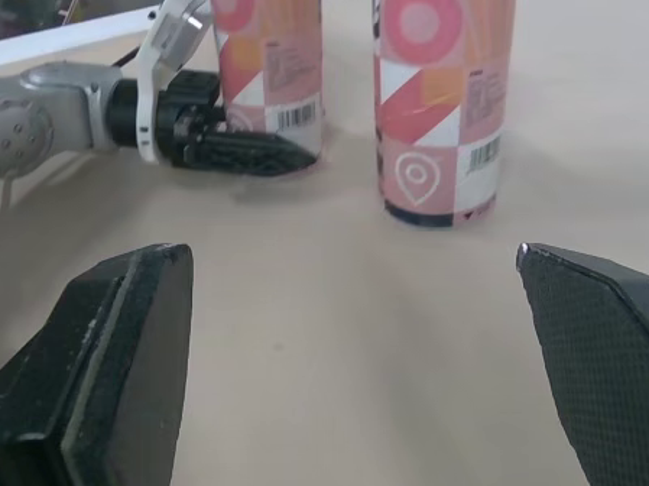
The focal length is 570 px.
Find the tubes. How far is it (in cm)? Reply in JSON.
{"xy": [443, 64], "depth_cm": 25.8}
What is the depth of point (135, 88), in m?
0.36
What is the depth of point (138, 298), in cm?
7.1
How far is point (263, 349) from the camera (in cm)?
24.9
